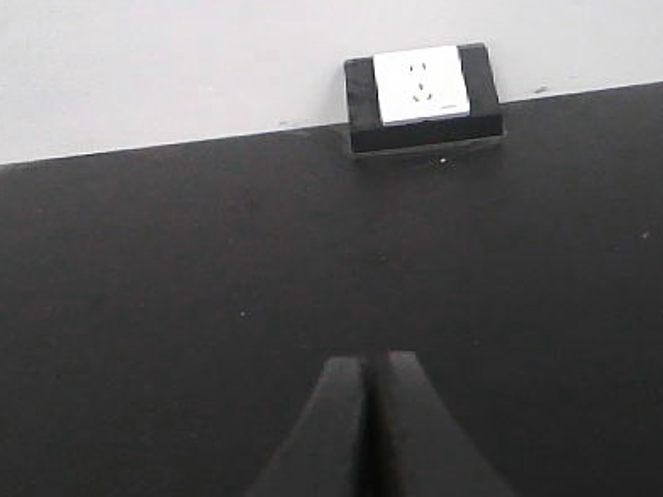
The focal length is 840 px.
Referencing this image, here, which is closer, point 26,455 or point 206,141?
point 26,455

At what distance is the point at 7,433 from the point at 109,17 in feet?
1.512

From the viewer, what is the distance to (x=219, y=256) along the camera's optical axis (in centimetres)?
65.7

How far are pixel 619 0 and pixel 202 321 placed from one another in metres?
0.531

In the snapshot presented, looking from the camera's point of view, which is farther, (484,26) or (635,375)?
(484,26)

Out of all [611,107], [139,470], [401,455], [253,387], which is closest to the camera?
[401,455]

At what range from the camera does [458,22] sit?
2.687ft

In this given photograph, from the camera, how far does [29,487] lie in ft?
1.516

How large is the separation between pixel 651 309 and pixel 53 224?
50.8cm

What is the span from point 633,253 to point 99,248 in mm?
422

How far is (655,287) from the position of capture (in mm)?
536

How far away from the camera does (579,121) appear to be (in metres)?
0.786

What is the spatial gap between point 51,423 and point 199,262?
0.605 feet

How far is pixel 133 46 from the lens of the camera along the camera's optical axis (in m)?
0.832

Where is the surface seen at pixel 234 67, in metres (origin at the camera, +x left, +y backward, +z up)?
(0.099, -0.843, 0.186)

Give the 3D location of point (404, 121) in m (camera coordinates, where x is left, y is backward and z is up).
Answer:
(-0.069, -0.777, 0.121)

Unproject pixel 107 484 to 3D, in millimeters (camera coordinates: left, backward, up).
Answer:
(119, -455, -125)

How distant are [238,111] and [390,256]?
1.061 ft

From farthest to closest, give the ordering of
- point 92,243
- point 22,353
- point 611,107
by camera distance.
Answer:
point 611,107 > point 92,243 > point 22,353

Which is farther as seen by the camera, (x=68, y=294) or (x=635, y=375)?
(x=68, y=294)

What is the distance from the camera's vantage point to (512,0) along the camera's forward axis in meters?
0.807

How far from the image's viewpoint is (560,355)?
492 mm

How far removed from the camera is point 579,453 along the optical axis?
42.4cm
